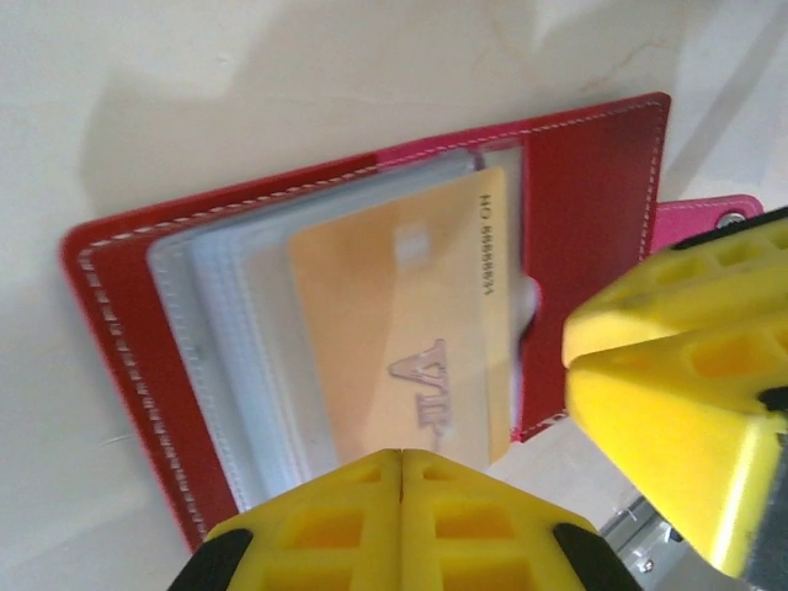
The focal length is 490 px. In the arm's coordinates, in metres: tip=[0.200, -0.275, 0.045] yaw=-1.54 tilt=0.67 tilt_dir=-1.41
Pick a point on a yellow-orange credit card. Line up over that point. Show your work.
Yellow-orange credit card: at (406, 333)
Spot straight below the gripper: (357, 435)
Error right in the image ≈ 0.013 m
Error up in the image ≈ 0.021 m
Image right, in the arm's axes = (cos(yaw), sin(yaw)) = (cos(-1.54), sin(-1.54)) = (0.031, -1.000)
Image up, in the arm's axes = (-sin(yaw), cos(yaw)) = (1.000, 0.031)
Move = error right * image right + error up * image up = 0.013 * (0.031, -1.000) + 0.021 * (1.000, 0.031) = (0.021, -0.012) m
Goal = tip + move = (0.200, -0.275) + (0.021, -0.012) = (0.221, -0.287) m
Length of the move = sqrt(0.021^2 + (-0.012)^2) = 0.024 m
Lined up before the move (within 0.02 m)? 0.024 >= 0.02, so no
